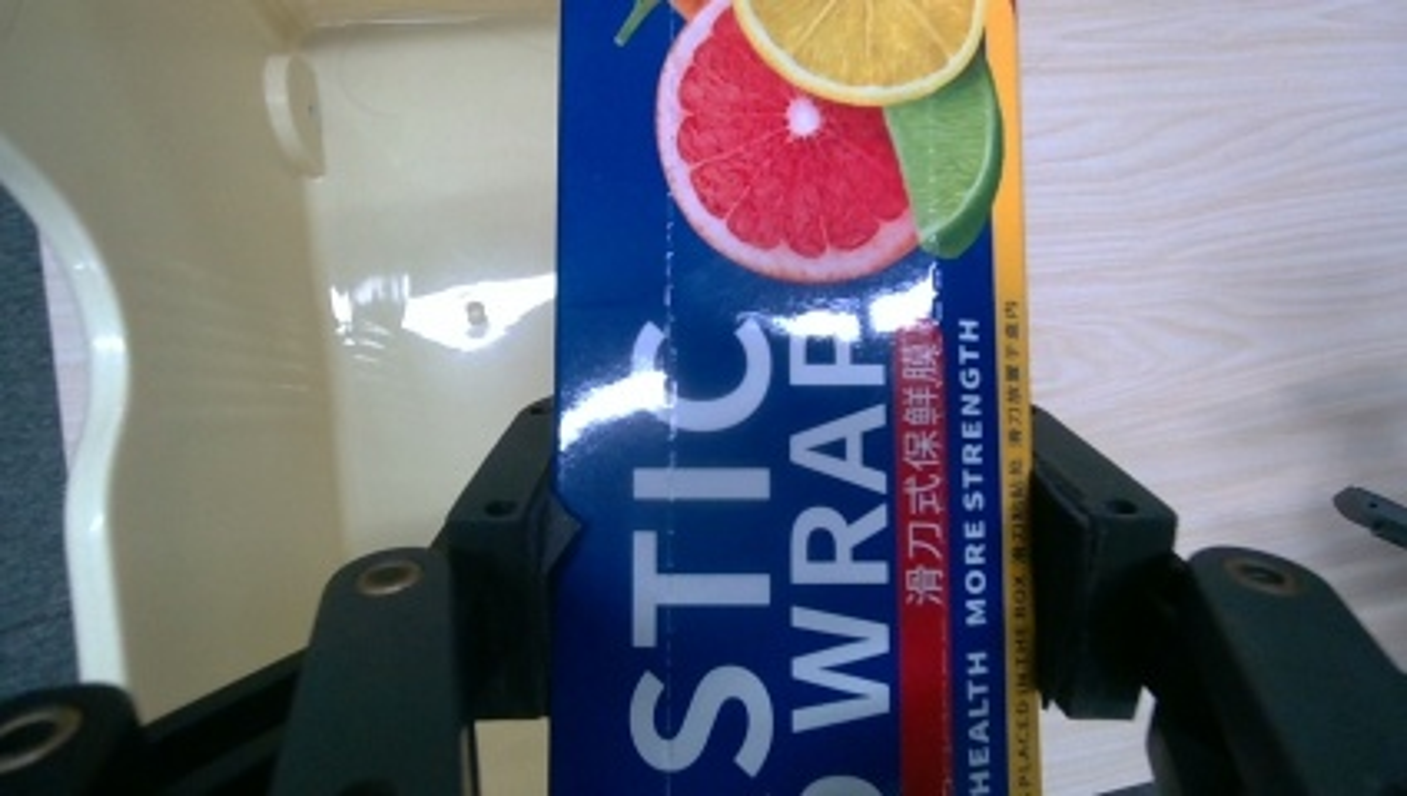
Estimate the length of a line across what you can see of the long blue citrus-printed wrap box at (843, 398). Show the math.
True size ~ 5.2 cm
Edges: (559, 398), (1027, 398)
Apparent size = 1027 - 559 = 468 px
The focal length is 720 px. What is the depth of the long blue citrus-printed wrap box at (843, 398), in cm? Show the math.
Depth = focal length * true size / apparent size = 720 * 5.2 / 468 = 8.0 cm
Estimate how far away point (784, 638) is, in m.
0.077
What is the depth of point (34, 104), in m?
0.178
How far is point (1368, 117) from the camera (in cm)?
43.9
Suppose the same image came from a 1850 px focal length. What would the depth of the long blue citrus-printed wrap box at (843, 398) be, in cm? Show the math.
Depth = focal length * true size / apparent size = 1850 * 5.2 / 468 = 20.6 cm
